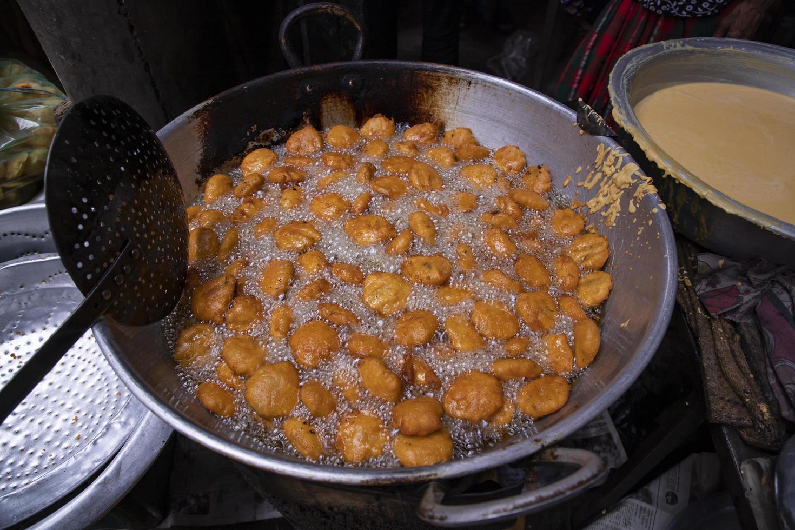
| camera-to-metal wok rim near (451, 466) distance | 17 in |
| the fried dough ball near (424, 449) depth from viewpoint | 21 in |
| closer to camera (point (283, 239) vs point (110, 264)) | point (110, 264) |
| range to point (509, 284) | 26 in |
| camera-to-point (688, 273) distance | 27 in |
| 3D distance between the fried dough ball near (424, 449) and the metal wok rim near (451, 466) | 4 in |
